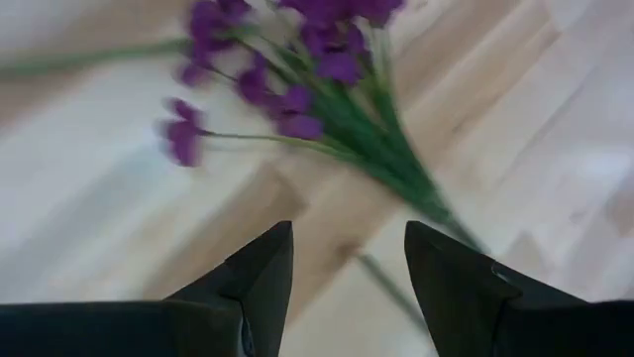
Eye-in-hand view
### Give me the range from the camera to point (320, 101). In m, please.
Roughly 0.202 m from the viewpoint.

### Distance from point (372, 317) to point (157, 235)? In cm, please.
It comes to 14.3 cm.

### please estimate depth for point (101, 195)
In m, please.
Approximately 0.170 m.

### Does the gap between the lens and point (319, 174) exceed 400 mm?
No

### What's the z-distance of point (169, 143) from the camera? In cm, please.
Maybe 18.0 cm.

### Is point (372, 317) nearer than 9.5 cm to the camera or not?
No

